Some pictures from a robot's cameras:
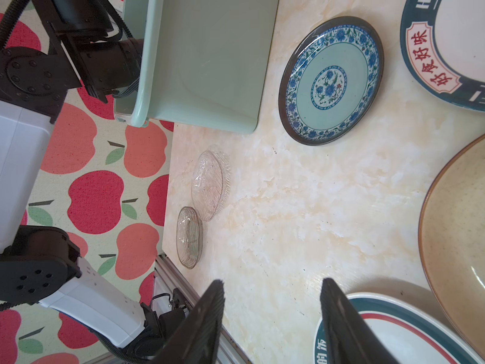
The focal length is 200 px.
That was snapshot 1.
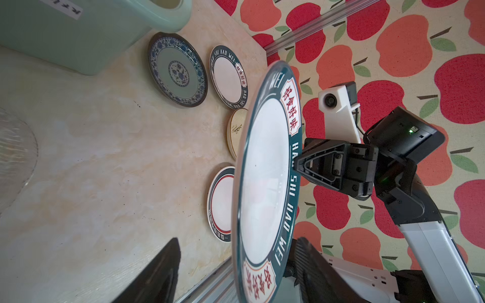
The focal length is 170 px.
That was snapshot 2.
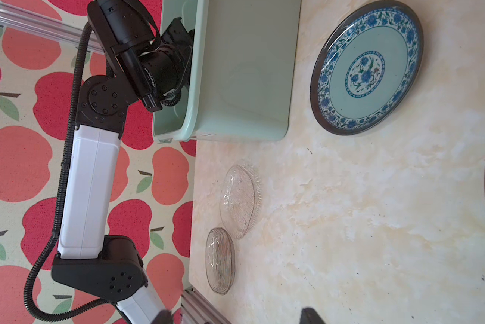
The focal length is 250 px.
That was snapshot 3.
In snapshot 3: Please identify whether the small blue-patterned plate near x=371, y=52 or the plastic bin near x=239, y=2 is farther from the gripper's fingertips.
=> The plastic bin.
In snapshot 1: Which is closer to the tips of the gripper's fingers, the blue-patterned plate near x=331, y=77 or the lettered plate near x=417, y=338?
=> The lettered plate.
